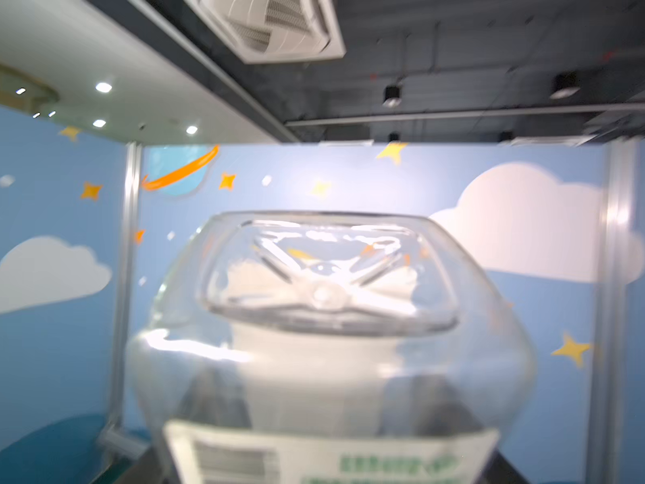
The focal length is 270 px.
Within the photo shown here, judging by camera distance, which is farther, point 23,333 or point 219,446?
point 23,333

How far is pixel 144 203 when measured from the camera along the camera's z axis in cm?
81.0

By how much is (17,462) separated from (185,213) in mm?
655

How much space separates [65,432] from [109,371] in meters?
0.147

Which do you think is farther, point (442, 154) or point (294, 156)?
point (294, 156)

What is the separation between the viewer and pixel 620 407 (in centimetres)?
55.9

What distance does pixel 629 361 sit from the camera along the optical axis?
556 mm

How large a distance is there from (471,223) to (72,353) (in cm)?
104.2

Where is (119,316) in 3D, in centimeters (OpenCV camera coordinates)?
(-61.7, 20.9, 80.7)

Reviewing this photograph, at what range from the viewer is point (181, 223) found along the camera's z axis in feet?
2.581

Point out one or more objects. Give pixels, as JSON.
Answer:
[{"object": "raised clear bottle", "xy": [328, 335]}]

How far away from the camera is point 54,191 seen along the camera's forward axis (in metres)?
0.634

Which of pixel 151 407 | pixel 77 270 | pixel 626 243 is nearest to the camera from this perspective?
pixel 151 407

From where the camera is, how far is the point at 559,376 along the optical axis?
0.579 metres

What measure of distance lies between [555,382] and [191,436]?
0.736 meters

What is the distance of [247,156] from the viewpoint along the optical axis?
2.420 feet

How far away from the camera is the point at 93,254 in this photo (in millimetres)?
735

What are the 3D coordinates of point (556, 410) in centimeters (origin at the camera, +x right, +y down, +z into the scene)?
(45.2, 30.4, 58.1)
